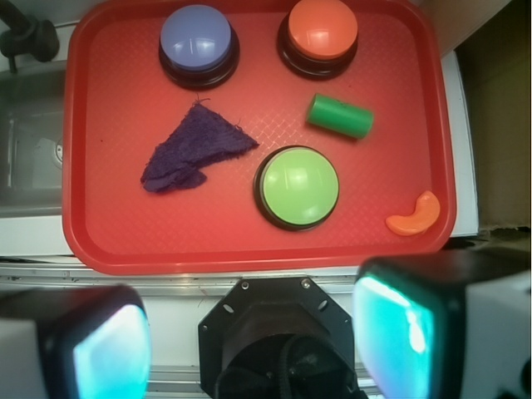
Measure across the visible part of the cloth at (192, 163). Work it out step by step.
Physical span ~ 9.5 cm
Opposite edges: (167, 192), (228, 122)
Span in pixels = sqrt((228 - 167)**2 + (192 - 122)**2) = 93 px
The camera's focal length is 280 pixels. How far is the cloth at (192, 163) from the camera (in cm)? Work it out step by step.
Depth = focal length * physical span / span in pixels = 280 * 9.5 / 93 = 28.6 cm
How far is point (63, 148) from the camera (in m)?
0.268
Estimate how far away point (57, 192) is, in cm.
28.5
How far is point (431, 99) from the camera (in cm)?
29.2
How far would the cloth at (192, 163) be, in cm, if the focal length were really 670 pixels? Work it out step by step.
Depth = focal length * physical span / span in pixels = 670 * 9.5 / 93 = 68.4 cm
